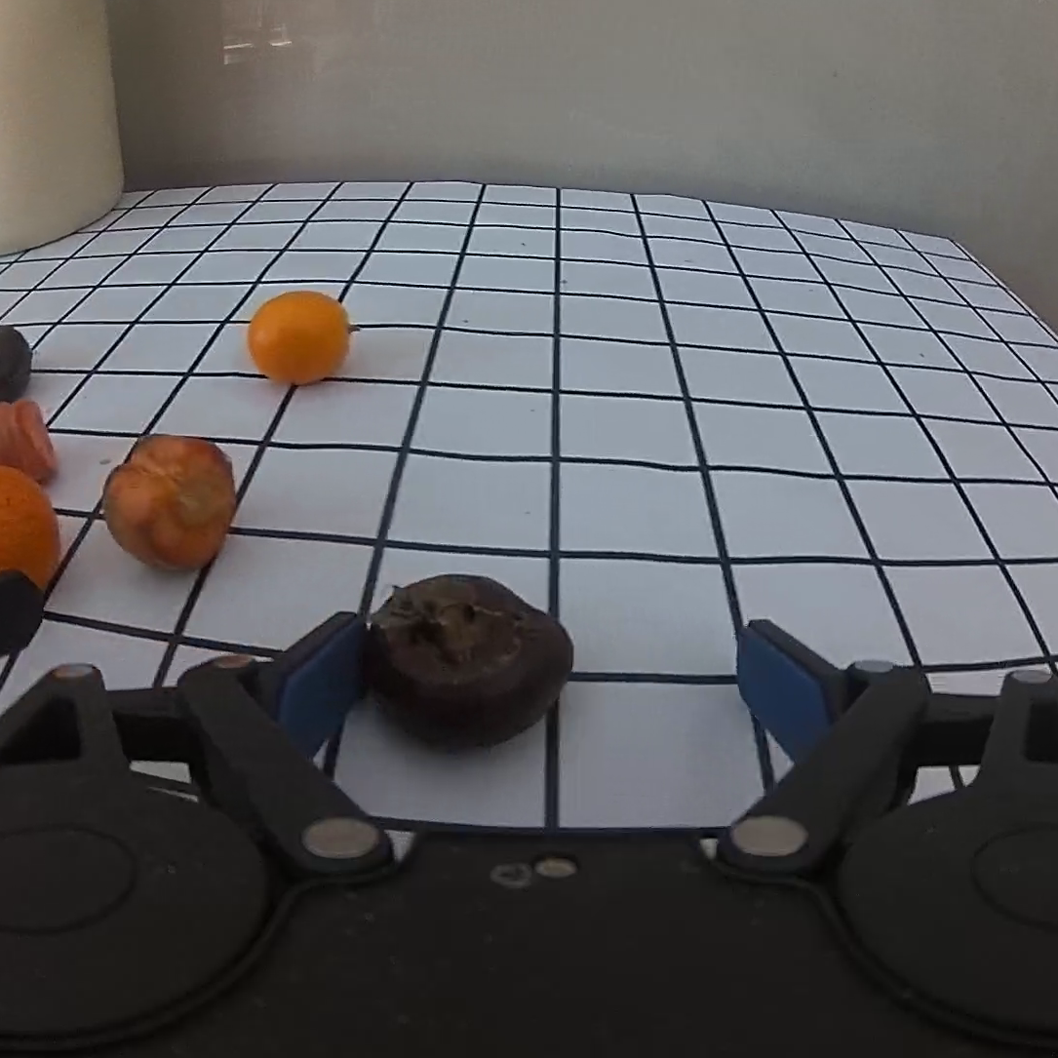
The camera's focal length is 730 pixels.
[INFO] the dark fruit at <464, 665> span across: 3.7 cm.
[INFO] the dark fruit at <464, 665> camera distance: 12.2 cm.
